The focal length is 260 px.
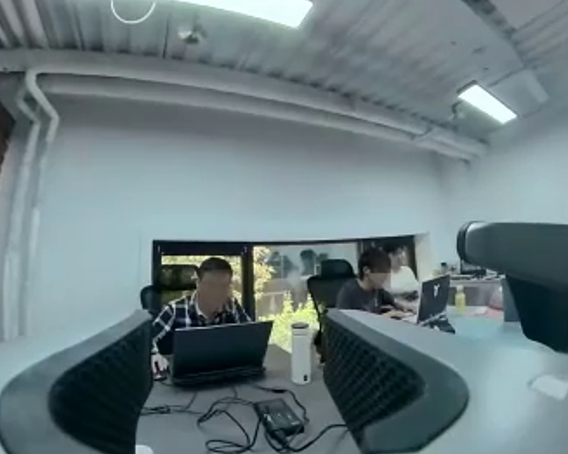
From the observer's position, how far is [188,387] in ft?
2.647

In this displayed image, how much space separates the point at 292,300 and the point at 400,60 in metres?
2.657

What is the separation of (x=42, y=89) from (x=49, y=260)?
4.280 ft

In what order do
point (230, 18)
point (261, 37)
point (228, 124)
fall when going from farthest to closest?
point (228, 124) > point (261, 37) > point (230, 18)

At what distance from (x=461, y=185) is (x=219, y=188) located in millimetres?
3633

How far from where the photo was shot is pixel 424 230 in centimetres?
376.4

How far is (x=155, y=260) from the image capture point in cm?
209.8

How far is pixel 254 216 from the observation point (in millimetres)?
2509

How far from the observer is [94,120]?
5.862 ft

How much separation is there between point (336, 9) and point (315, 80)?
3.026 ft

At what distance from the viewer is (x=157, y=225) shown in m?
2.042

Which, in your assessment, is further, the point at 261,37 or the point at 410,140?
the point at 410,140

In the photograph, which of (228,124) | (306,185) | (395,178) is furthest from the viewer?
(395,178)

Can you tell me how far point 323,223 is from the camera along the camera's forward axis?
2902mm

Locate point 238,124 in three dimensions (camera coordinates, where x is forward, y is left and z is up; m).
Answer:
(2.484, 0.441, 1.040)

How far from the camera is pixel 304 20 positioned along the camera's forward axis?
1.685 metres

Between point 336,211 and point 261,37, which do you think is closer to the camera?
point 261,37

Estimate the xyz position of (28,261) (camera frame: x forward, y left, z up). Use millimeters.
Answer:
(1302, 1726, -312)

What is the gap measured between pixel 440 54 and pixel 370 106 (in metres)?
0.965

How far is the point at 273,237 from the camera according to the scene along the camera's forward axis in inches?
102.34

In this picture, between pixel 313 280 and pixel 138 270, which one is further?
pixel 313 280

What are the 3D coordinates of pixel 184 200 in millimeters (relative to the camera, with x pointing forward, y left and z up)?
(2179, 867, 219)

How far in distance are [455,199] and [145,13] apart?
4.580 meters
